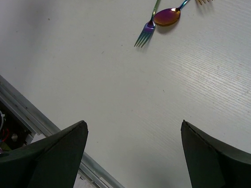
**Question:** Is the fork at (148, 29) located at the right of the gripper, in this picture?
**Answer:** Yes

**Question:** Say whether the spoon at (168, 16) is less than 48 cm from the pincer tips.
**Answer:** Yes

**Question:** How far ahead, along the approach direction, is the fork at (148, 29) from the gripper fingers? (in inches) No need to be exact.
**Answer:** 10 in in the pointing direction.

